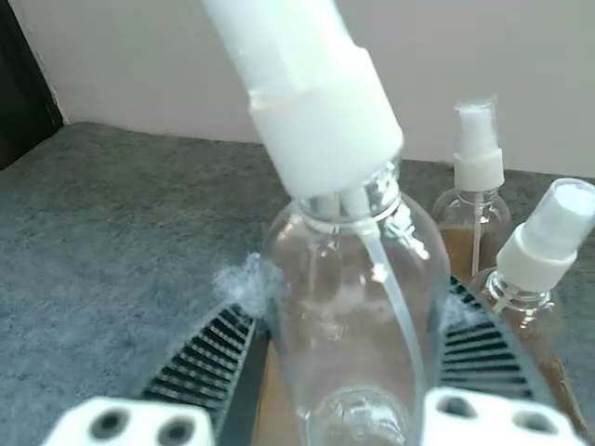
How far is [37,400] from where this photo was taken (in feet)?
0.832

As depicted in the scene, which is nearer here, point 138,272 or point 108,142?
point 138,272

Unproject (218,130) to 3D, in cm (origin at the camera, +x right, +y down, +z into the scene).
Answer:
(-8.6, -10.1, 46.2)

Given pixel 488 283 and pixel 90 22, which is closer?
pixel 488 283

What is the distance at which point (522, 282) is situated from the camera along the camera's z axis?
0.157 meters

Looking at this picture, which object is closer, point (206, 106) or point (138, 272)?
point (138, 272)

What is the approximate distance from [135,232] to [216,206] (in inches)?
2.86

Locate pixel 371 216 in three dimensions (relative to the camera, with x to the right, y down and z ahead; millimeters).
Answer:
(15, -1, 86)

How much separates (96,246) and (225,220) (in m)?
0.109

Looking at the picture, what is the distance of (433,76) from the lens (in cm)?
35.5

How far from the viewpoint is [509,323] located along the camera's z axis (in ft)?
0.561

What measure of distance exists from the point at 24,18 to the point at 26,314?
0.331m

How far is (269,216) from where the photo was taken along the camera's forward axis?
0.364 meters

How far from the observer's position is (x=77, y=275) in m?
0.330

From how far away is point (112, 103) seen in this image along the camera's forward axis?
1.590 feet

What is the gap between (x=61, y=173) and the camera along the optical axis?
442 mm
